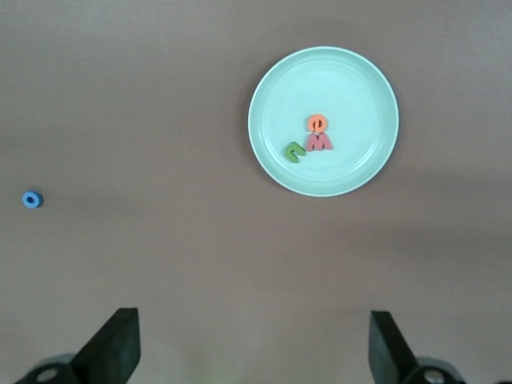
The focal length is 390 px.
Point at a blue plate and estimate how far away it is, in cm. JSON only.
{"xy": [332, 83], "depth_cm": 52.3}
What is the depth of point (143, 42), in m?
0.52
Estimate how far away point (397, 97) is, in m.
0.53
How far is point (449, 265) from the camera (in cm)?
59.6
